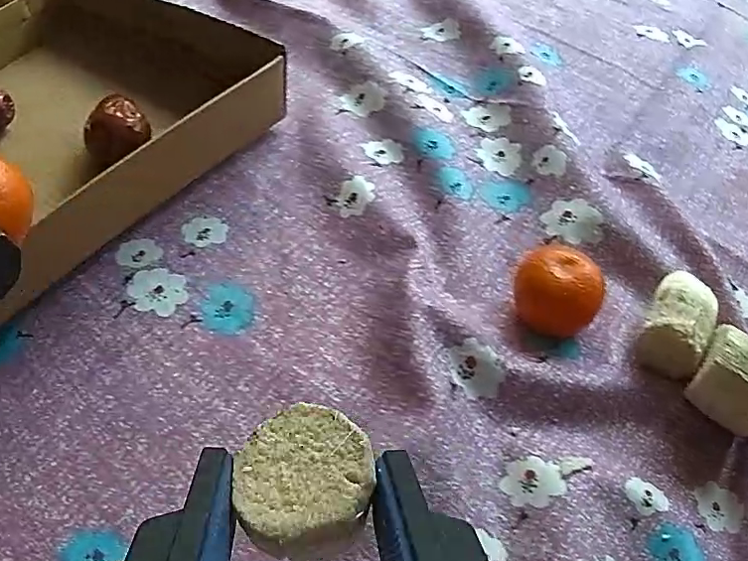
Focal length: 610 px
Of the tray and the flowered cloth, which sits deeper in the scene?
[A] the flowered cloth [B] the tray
[A] the flowered cloth

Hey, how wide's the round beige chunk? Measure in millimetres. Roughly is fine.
27 mm.

